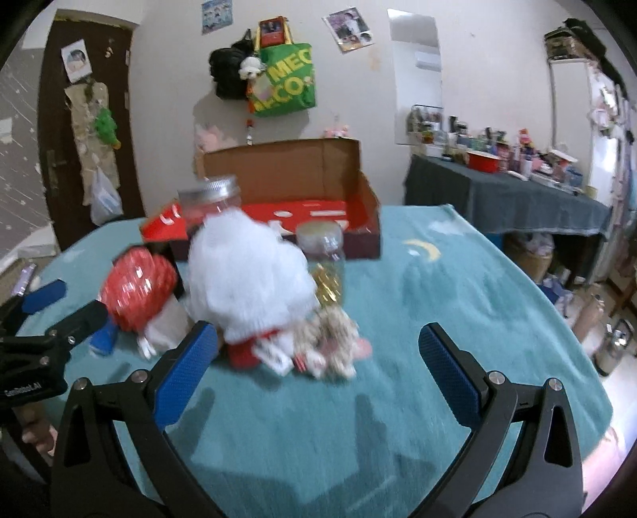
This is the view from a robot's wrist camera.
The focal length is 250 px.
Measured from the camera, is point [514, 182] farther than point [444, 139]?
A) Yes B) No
B)
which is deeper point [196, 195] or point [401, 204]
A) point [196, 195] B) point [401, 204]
B)
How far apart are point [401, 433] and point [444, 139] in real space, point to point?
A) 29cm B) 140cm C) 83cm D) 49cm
B)
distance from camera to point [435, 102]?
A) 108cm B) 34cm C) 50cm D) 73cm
A)
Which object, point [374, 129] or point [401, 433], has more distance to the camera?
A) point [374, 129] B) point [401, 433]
A)
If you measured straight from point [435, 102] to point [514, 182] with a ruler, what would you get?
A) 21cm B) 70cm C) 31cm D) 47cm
B)
